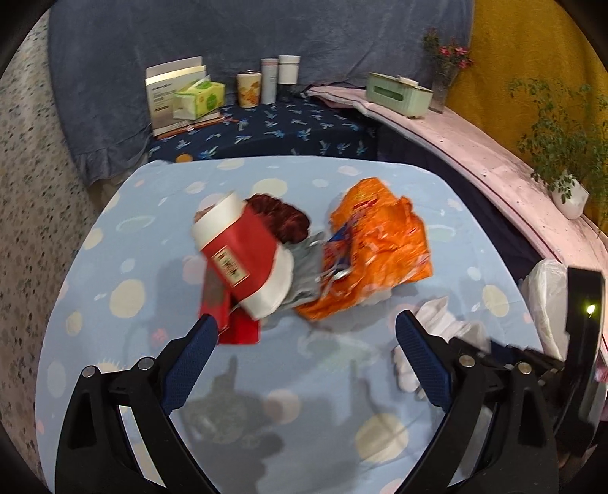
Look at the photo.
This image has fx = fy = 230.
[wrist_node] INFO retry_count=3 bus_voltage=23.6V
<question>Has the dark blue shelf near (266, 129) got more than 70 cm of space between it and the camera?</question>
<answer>no</answer>
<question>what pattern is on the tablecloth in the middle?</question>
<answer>pale dots on light blue</answer>
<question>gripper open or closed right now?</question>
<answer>open</answer>
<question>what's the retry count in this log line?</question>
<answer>3</answer>
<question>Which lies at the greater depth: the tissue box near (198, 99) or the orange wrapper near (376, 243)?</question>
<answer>the tissue box</answer>
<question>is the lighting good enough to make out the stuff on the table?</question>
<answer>Yes, the table is well lit, with some soft shadows on it.</answer>
